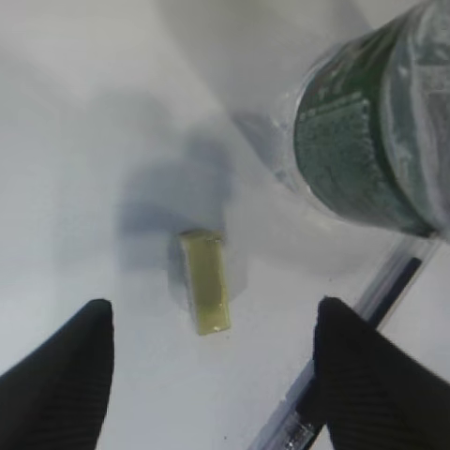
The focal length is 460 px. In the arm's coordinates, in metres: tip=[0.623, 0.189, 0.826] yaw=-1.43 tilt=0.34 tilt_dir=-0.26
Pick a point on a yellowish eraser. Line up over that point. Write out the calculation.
Yellowish eraser: pixel (207, 281)
Where the gripper would land: (201, 302)
Error right in the image ≈ 0.002 m
Error up in the image ≈ 0.007 m
Image right, in the arm's axes = (cos(yaw), sin(yaw)) = (cos(-1.43), sin(-1.43)) = (0.140, -0.990)
Image up, in the arm's axes = (-sin(yaw), cos(yaw)) = (0.990, 0.140)
Move = error right · image right + error up · image up = 0.002 · (0.140, -0.990) + 0.007 · (0.990, 0.140) = (0.007, -0.001) m
Target = tip + move = (0.623, 0.189) + (0.007, -0.001) = (0.630, 0.188) m
Distance to move = √(0.007² + (-0.001)²) = 0.007 m
Lined up before moving (within 0.02 m)? 0.007 < 0.02, so yes
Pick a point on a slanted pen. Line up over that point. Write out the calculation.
Slanted pen: pixel (376, 301)
Where the gripper would land: (201, 302)
Error right in the image ≈ 0.070 m
Error up in the image ≈ -0.006 m
Image right, in the arm's axes = (cos(yaw), sin(yaw)) = (cos(-1.43), sin(-1.43)) = (0.140, -0.990)
Image up, in the arm's axes = (-sin(yaw), cos(yaw)) = (0.990, 0.140)
Move = error right · image right + error up · image up = 0.070 · (0.140, -0.990) + (-0.006) · (0.990, 0.140) = (0.004, -0.070) m
Target = tip + move = (0.623, 0.189) + (0.004, -0.070) = (0.627, 0.119) m
Distance to move = √(0.004² + (-0.070)²) = 0.070 m
Lined up before moving (within 0.02 m)? 0.070 ≥ 0.02, so no
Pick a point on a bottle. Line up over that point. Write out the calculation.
Bottle: pixel (393, 131)
Where the gripper would land: (201, 302)
Error right in the image ≈ 0.028 m
Error up in the image ≈ 0.049 m
Image right, in the arm's axes = (cos(yaw), sin(yaw)) = (cos(-1.43), sin(-1.43)) = (0.140, -0.990)
Image up, in the arm's axes = (-sin(yaw), cos(yaw)) = (0.990, 0.140)
Move = error right · image right + error up · image up = 0.028 · (0.140, -0.990) + 0.049 · (0.990, 0.140) = (0.052, -0.021) m
Target = tip + move = (0.623, 0.189) + (0.052, -0.021) = (0.675, 0.168) m
Distance to move = √(0.052² + (-0.021)²) = 0.056 m
Lined up before moving (within 0.02 m)? 0.056 ≥ 0.02, so no
